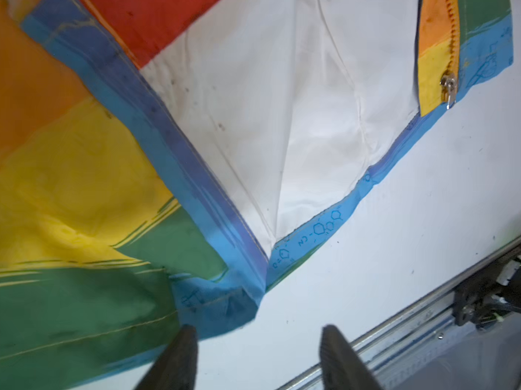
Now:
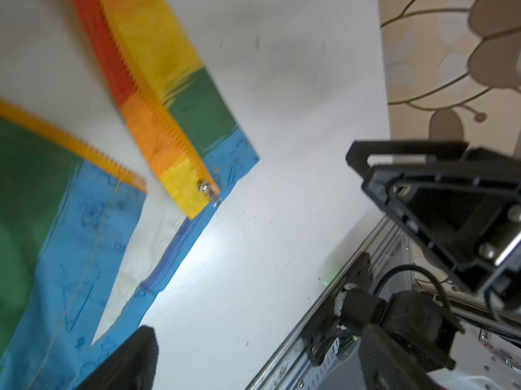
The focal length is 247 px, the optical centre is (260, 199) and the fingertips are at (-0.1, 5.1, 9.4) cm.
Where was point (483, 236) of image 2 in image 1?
out of view
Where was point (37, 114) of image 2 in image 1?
out of view
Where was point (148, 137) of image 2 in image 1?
out of view
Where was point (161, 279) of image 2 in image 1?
[382, 171]
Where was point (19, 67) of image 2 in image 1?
out of view
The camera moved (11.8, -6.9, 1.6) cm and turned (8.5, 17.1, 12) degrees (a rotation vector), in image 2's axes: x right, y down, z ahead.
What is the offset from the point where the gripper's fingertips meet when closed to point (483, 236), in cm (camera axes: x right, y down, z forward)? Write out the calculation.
In image 1: out of view, so can't triangulate
Depth by eye ≈ 13.4 cm
Right of the camera = (x - centre x) · depth / focal length = (483 - 260) · 13.4 / 247 = 12.1 cm
Down from the camera = (y - centre y) · depth / focal length = (236 - 199) · 13.4 / 247 = 2.0 cm
Offset = (right, down, depth) - fingertips = (12.1, 2.0, 13.4) - (-0.1, 5.1, 9.4) = (12.2, -3.1, 4.0) cm
Would closing now pinch that exact spot? no
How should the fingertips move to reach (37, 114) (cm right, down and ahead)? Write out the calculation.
In image 1: out of view, so can't triangulate
Depth by eye ≈ 14.7 cm
Right of the camera ≈ -13.3 cm
Down from the camera ≈ -4.7 cm
Offset = (right, down, depth) - fingertips = (-13.3, -4.7, 14.7) - (-0.1, 5.1, 9.4) = (-13.2, -9.8, 5.3) cm
Would closing now pinch that exact spot? no
